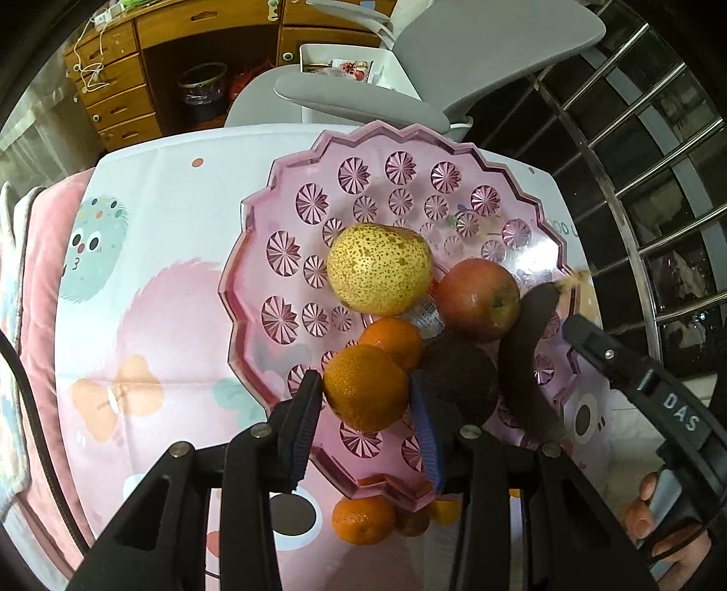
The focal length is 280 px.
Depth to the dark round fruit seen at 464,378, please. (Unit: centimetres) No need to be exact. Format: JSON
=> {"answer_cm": 15}
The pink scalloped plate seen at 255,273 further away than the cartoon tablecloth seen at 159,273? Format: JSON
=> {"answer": false}
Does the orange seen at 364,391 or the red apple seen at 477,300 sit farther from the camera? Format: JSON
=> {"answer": "red apple"}
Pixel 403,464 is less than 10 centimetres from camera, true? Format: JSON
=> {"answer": false}
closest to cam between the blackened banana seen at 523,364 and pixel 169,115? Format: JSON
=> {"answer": "blackened banana seen at 523,364"}
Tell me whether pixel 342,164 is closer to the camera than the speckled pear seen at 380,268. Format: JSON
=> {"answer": false}
